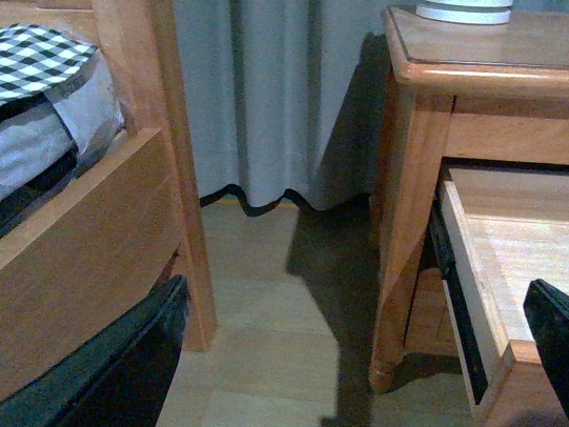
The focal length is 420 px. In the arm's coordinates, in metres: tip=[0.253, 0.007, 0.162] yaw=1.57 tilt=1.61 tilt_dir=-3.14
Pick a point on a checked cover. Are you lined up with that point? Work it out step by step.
Checked cover: pixel (27, 58)
Spot straight below the gripper: below the image
Offset right in the image ≈ -0.263 m
Offset up in the image ≈ 0.302 m
Image right, in the arm's axes = (cos(yaw), sin(yaw)) = (cos(1.57), sin(1.57)) = (0.001, 1.000)
Image up, in the arm's axes = (-sin(yaw), cos(yaw)) = (-1.000, 0.001)
Move = offset right * image right + offset up * image up = -0.263 * (0.001, 1.000) + 0.302 * (-1.000, 0.001) = (-0.302, -0.263) m
Goal = tip + move = (0.253, 0.007) + (-0.302, -0.263) = (-0.049, -0.256) m
Length of the move = sqrt((-0.302)^2 + (-0.263)^2) = 0.400 m
Lined up (within 0.02 m)? 0.400 >= 0.02, so no
